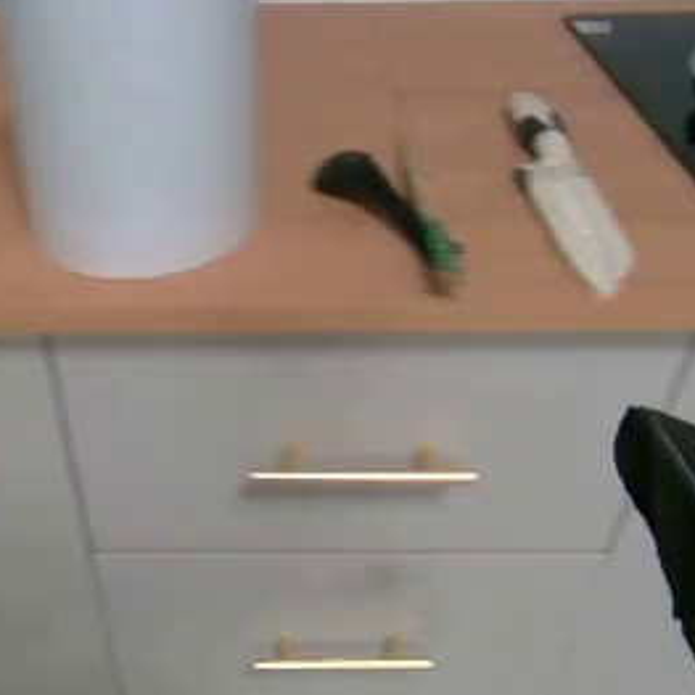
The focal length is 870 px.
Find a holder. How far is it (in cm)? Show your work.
Pixel: (128, 117)
Edge pixels: (17, 128), (255, 128)
Size in the image = 255 − 17 = 238 px
True size ≈ 12.4 cm
Distance from the camera = focal length × true size ÷ size in the image = 870 × 12.4 ÷ 238 = 45.3 cm
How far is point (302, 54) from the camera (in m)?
0.716
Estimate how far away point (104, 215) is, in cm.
44.4
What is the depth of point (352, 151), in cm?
53.8
